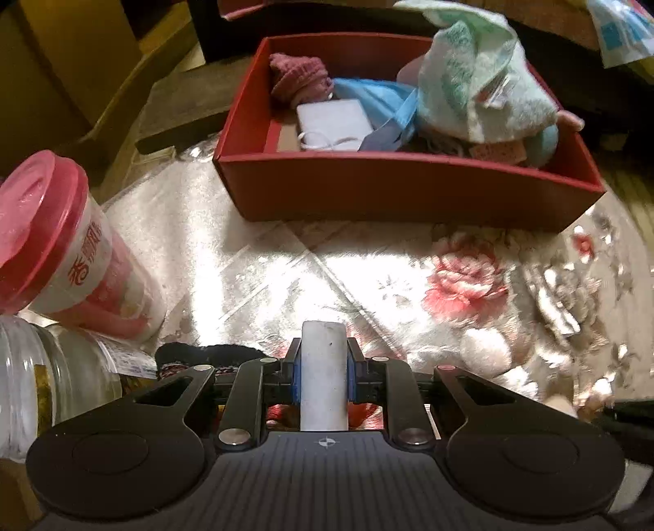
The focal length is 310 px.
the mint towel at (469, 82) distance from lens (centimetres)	16.5
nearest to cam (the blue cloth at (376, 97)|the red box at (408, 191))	red box
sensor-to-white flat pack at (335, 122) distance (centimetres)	23.0
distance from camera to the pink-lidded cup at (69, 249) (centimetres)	9.2
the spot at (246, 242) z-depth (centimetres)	22.0
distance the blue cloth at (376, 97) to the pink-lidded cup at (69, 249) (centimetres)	25.6
